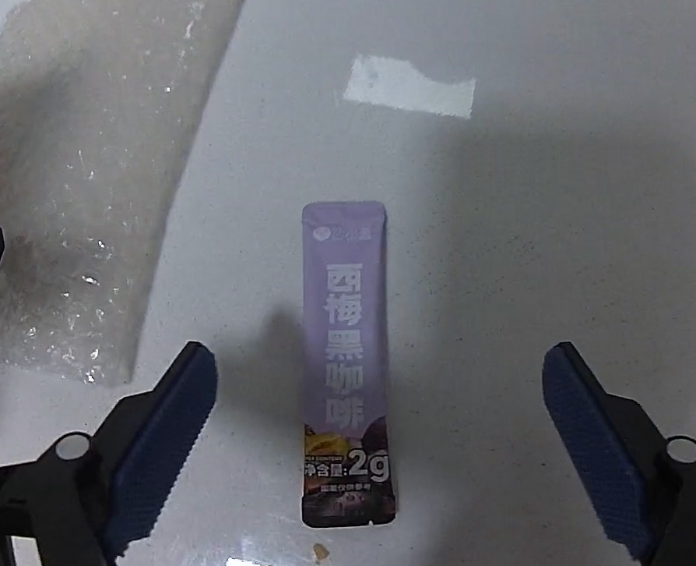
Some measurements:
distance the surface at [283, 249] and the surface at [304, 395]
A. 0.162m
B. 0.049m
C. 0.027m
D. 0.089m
B
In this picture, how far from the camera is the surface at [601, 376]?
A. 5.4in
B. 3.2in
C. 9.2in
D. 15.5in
A
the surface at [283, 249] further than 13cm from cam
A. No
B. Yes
B
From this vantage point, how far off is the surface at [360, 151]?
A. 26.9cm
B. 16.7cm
B
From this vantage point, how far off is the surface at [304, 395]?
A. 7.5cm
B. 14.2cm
B
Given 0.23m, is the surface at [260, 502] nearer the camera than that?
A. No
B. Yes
B
